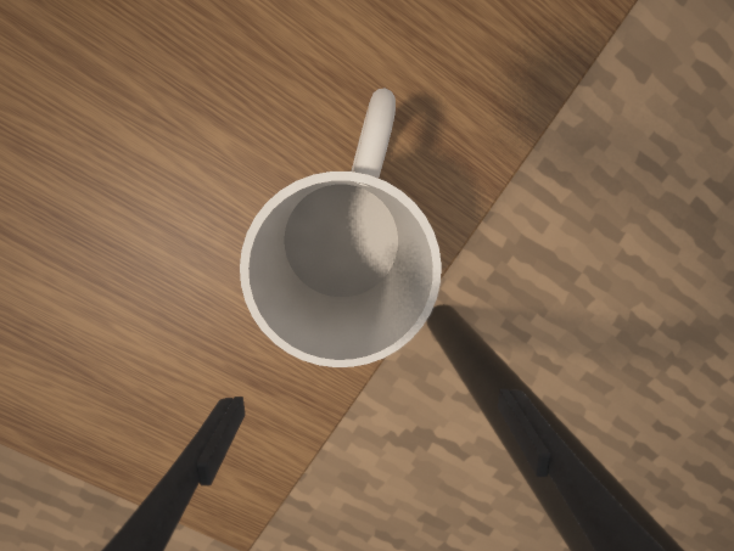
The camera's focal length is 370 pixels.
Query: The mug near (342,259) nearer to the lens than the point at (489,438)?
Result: yep
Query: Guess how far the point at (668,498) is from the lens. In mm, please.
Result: 1251 mm
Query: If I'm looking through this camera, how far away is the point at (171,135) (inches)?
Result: 7.8 in
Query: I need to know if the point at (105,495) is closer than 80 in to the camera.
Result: yep
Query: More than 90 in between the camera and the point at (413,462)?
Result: nope
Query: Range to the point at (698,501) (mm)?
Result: 1263 mm
